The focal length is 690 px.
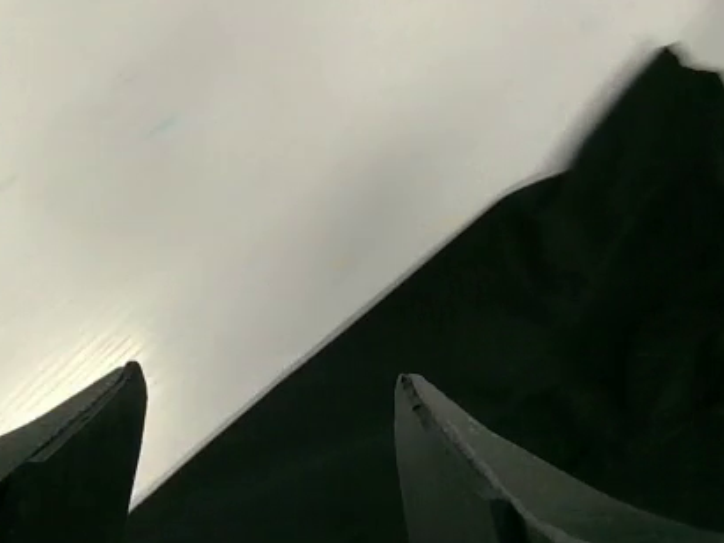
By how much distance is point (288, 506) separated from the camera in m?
0.37

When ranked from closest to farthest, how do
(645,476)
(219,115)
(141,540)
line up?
(141,540) < (219,115) < (645,476)

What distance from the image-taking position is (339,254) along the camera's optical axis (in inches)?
15.33

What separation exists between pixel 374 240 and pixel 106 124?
160 millimetres

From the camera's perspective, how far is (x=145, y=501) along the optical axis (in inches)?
13.91

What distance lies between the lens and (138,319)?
1.182ft

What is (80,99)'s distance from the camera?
36.2 centimetres

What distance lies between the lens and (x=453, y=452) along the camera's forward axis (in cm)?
9.9

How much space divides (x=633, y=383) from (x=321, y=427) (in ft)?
0.61

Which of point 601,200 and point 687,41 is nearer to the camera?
point 601,200

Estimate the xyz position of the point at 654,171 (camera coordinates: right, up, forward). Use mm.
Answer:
(171, 58, 426)

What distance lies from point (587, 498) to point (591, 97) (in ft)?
1.28

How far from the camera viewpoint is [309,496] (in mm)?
371

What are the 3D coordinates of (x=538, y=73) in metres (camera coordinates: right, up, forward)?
(0.104, 0.118, 0.428)

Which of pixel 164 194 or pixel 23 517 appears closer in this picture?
pixel 23 517

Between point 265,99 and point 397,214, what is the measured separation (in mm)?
98

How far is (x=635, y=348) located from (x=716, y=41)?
0.20 meters

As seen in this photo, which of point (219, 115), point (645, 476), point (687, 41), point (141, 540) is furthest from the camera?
point (687, 41)

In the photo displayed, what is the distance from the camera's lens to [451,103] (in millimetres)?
413

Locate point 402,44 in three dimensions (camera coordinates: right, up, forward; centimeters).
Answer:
(2.3, 13.1, 40.9)

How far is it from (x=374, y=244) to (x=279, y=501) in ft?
0.50

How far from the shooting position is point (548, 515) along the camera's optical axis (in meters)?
0.08

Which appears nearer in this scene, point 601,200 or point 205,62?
point 205,62
